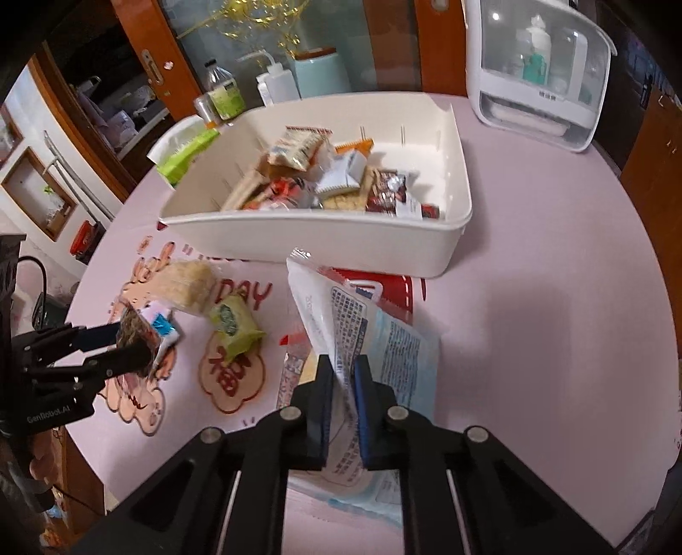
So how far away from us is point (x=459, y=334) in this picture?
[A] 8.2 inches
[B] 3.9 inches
[A]
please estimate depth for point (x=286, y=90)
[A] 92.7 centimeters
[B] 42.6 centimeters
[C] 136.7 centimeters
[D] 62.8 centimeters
[B]
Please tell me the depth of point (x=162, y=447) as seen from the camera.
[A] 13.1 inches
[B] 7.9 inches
[B]
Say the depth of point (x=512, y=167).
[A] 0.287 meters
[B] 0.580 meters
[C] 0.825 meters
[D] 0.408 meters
[A]
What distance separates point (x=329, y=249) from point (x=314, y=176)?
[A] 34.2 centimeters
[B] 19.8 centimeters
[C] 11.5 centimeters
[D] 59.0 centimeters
[C]
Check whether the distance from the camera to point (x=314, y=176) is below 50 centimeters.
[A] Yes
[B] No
[A]
